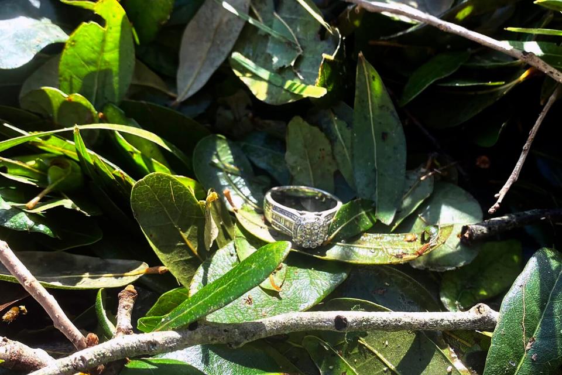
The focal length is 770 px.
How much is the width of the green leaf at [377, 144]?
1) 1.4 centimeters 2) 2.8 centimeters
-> 1) 1.4 centimeters
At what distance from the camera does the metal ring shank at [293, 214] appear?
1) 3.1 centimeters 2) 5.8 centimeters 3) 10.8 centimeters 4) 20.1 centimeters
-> 4) 20.1 centimeters
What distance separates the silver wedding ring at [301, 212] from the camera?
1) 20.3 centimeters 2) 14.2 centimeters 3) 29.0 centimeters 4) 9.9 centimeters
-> 1) 20.3 centimeters
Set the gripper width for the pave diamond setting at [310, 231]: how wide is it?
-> 0.9 centimeters.
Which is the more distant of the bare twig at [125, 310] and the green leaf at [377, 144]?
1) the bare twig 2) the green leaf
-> 2) the green leaf
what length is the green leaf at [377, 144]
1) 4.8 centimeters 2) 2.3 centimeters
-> 1) 4.8 centimeters
